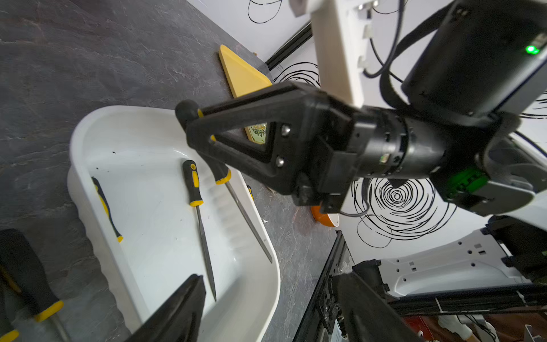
**Question:** Estimate the distance between the camera and the surface at (283, 42).
**Answer:** 783 millimetres

**Question:** Give me the range from the camera to the surface at (129, 230).
**Answer:** 189 millimetres

**Question:** I want to know how far the surface at (163, 267) is from the camera.
**Answer:** 203 millimetres

**Question:** Which is at a greater distance from the camera, the surface at (404, 142) or the surface at (114, 57)?
**Answer:** The surface at (114, 57)

**Question:** Find out if the surface at (223, 315) is farther than 530 millimetres from the camera
**Answer:** No

**Question:** Please compute the straight-line distance between the surface at (114, 57) and the surface at (283, 42).
**Answer:** 692 millimetres

**Question:** Measure the straight-line distance from the surface at (404, 142) to the surface at (144, 170).
**Answer:** 260 millimetres

**Question:** distance from camera to the surface at (144, 170)?
**Answer:** 223 millimetres

